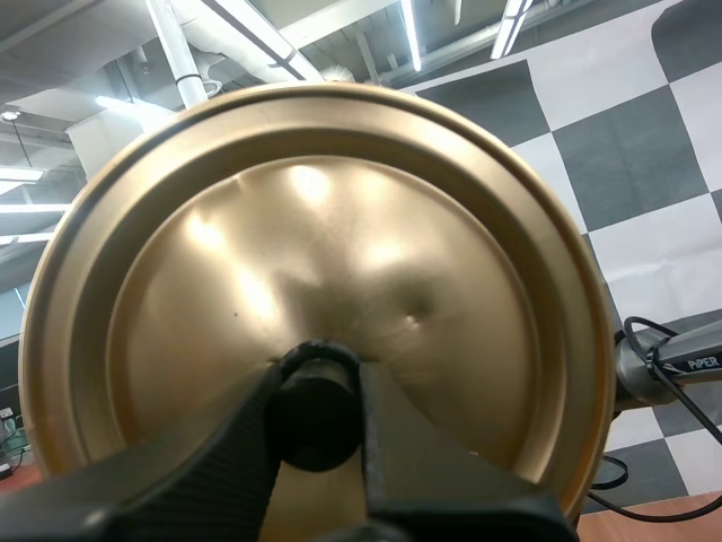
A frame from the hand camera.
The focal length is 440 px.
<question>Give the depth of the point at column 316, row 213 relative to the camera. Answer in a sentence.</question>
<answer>The point at column 316, row 213 has a depth from the camera of 147 mm.</answer>
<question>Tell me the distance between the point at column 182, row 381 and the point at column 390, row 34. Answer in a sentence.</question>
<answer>The actual distance between the point at column 182, row 381 and the point at column 390, row 34 is close to 5039 mm.</answer>
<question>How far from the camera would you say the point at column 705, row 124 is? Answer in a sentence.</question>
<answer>Along the camera's viewing axis, the point at column 705, row 124 is 573 mm out.</answer>
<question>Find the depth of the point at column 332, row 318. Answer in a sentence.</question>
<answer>The point at column 332, row 318 is at a depth of 146 mm.</answer>
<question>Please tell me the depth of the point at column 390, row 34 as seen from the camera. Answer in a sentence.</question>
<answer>The depth of the point at column 390, row 34 is 4523 mm.</answer>
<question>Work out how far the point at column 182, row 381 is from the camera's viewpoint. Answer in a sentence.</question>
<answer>By my estimate, the point at column 182, row 381 is 146 mm from the camera.</answer>
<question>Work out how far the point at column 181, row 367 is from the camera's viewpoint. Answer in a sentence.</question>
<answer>By my estimate, the point at column 181, row 367 is 146 mm from the camera.</answer>
